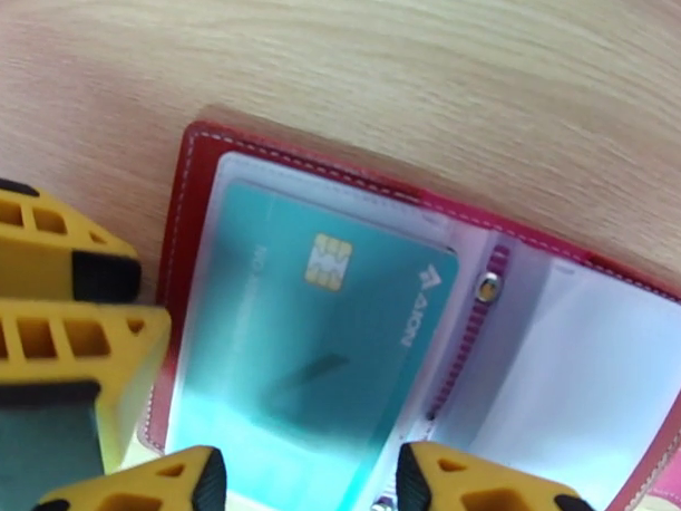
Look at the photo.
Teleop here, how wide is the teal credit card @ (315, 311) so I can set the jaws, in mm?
About 57 millimeters.

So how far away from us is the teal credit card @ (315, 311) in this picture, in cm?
About 10.6 centimeters.

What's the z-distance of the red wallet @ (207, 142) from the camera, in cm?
About 11.5 centimeters.

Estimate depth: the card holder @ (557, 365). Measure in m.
About 0.098 meters.

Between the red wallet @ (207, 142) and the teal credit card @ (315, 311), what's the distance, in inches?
About 2.0 inches.

